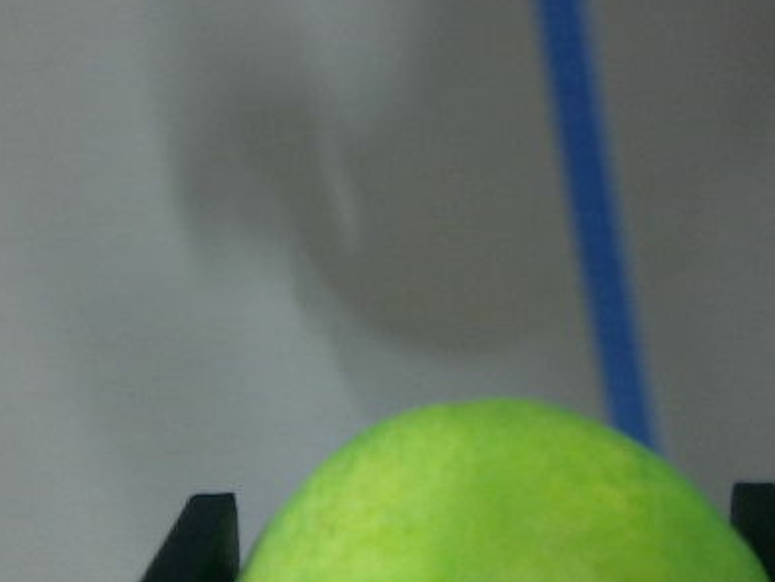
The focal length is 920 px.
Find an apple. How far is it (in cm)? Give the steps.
Pixel: (483, 527)
Endpoints: (265, 527), (730, 527)
Size in pixels = 730 - 265 = 465 px
Actual size: about 6.6 cm
Distance = focal length * actual size / size in pixels = 920 * 6.6 / 465 = 13.1 cm
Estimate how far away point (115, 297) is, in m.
0.215
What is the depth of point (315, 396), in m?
0.221
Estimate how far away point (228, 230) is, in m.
0.210
